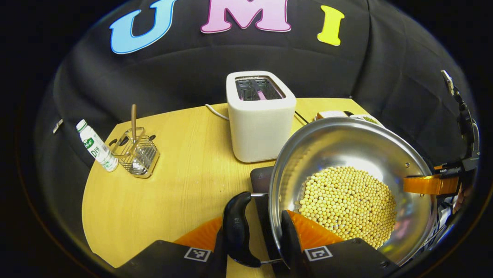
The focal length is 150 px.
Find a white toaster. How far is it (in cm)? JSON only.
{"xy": [252, 144], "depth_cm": 28.8}
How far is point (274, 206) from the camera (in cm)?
11.5
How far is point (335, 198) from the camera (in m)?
0.171
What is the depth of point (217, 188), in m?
0.295
